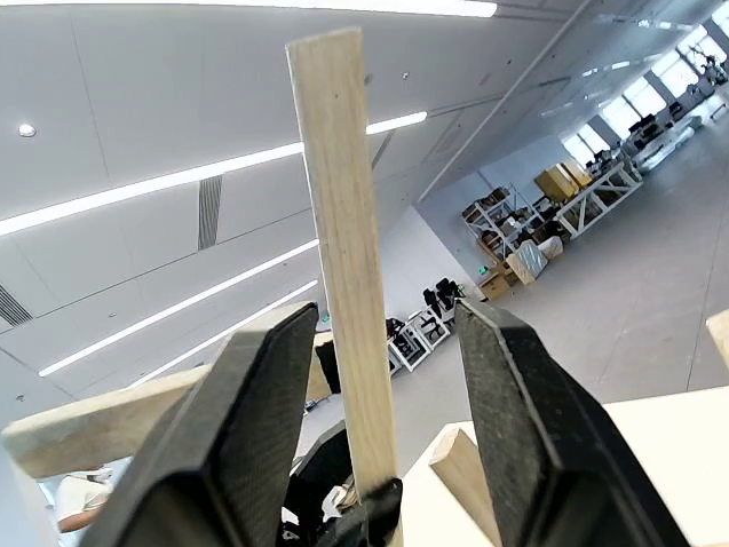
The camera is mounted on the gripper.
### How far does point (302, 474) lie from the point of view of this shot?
Approximately 188 millimetres.

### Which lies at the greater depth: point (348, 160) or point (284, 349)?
Point (348, 160) sits farther back.

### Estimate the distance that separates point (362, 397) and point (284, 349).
55 millimetres

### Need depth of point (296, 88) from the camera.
It's about 98 millimetres away.

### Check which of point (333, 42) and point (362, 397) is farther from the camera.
Point (362, 397) is farther.

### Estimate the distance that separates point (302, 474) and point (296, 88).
About 185 millimetres, straight-line.

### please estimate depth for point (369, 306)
Around 111 millimetres.

